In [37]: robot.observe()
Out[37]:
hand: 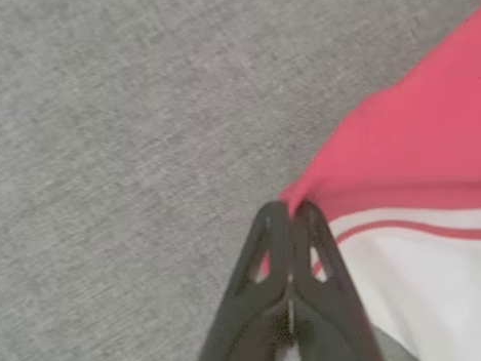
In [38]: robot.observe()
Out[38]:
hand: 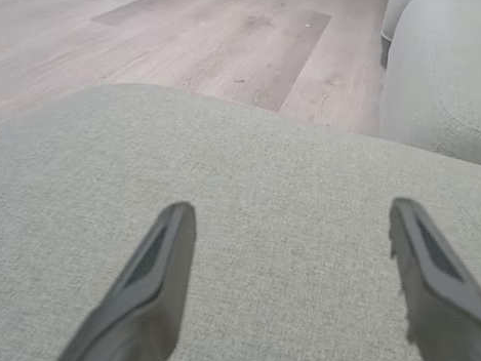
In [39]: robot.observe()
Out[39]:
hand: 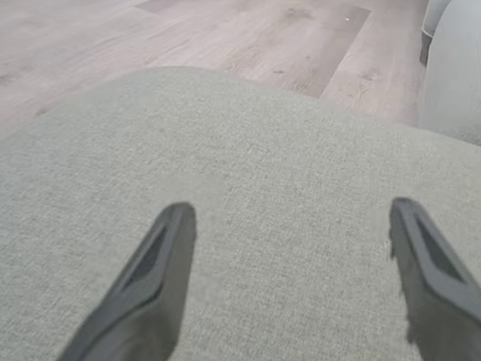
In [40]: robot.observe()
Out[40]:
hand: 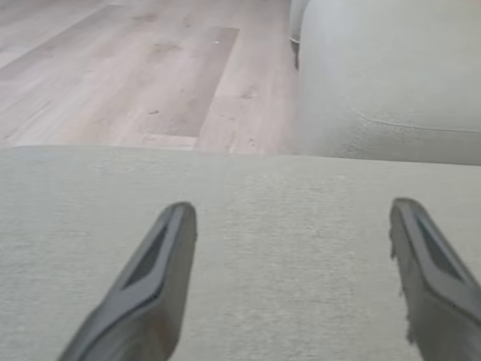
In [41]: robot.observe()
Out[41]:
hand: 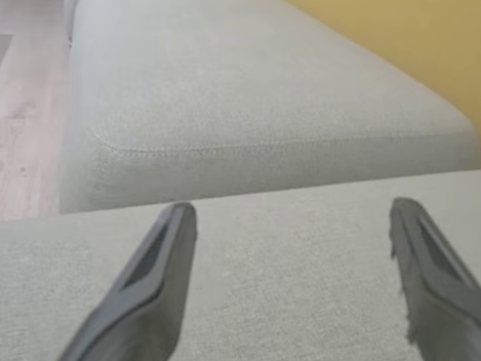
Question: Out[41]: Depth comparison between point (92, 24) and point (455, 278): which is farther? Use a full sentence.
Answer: Of point (92, 24) and point (455, 278), the more distant from the viewpoint is point (92, 24).

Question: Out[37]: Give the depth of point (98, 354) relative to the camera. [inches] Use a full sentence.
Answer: The camera depth at point (98, 354) is 5.3 in.

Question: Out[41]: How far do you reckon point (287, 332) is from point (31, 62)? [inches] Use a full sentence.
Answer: Point (31, 62) lies at a distance from point (287, 332) of about 71.4 in.

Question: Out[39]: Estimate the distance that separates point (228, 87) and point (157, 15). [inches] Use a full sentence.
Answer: Measured point to point, point (228, 87) and point (157, 15) are 52.6 in apart.

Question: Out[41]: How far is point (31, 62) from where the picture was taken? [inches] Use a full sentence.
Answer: The photo places point (31, 62) at a depth of 72.2 in.

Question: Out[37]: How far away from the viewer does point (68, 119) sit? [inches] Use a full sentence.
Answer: Point (68, 119) appears at a camera distance of 5.0 in.

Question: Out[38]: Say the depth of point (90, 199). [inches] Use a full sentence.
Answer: The range from the camera to point (90, 199) is 12.9 in.

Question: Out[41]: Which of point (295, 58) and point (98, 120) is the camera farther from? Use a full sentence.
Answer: Between point (295, 58) and point (98, 120), the greater distance from the camera belongs to point (295, 58).

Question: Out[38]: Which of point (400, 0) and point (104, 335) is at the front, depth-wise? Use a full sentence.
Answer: Looking at point (400, 0) and point (104, 335), what sits nearer the lens is point (104, 335).

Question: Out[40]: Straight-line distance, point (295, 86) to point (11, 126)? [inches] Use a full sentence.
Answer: The real-world distance between point (295, 86) and point (11, 126) is approximately 34.6 in.

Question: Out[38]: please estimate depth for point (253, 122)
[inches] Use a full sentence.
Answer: The distance from the camera to point (253, 122) is 18.3 in.

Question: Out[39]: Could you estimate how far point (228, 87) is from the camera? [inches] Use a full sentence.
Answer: Point (228, 87) appears at a camera distance of 19.0 in.

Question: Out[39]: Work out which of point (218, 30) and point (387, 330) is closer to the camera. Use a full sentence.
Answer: Between point (218, 30) and point (387, 330), the lens is nearest to point (387, 330).

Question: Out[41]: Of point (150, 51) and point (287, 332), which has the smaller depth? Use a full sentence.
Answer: Of point (150, 51) and point (287, 332), the lower depth value goes to point (287, 332).

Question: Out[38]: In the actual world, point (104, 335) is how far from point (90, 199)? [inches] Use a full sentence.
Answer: The segment joining point (104, 335) and point (90, 199) has a length of 10.4 in.

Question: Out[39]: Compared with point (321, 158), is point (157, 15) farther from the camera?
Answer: Yes

